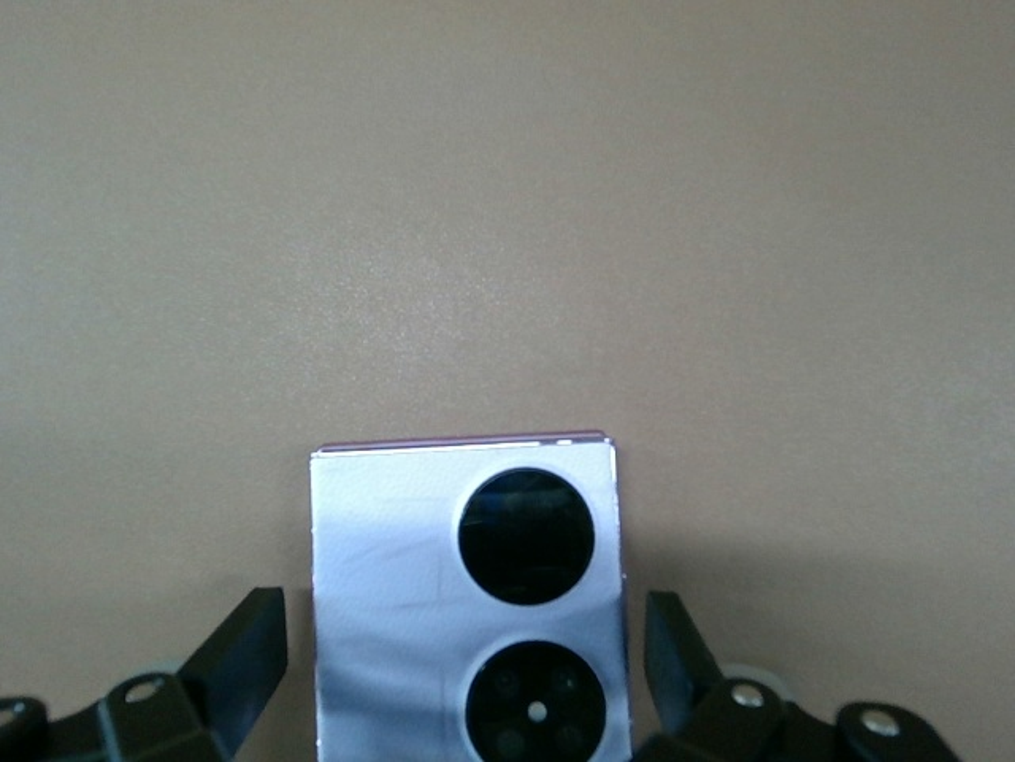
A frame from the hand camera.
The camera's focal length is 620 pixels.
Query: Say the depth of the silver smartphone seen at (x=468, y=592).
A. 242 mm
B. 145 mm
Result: B.
